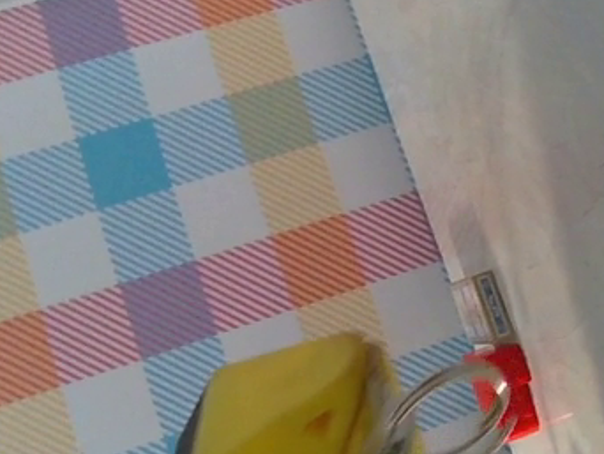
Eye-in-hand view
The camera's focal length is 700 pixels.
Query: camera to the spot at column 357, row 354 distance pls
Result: 129 mm
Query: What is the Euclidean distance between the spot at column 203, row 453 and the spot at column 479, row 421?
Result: 685 mm
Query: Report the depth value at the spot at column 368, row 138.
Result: 810 mm
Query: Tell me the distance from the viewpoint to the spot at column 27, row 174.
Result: 802 mm
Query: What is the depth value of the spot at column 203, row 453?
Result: 126 mm
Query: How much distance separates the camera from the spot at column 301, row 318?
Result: 772 mm
